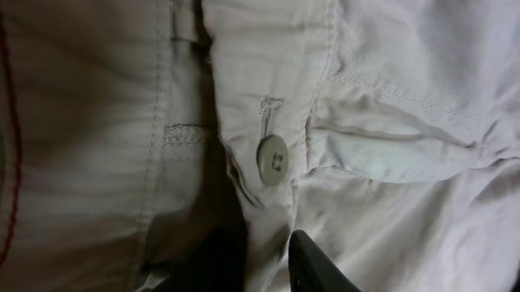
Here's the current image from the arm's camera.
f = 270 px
Relative to the jaws, the side-to-side position of the cloth seen at (96, 75) is 4.0 cm left.
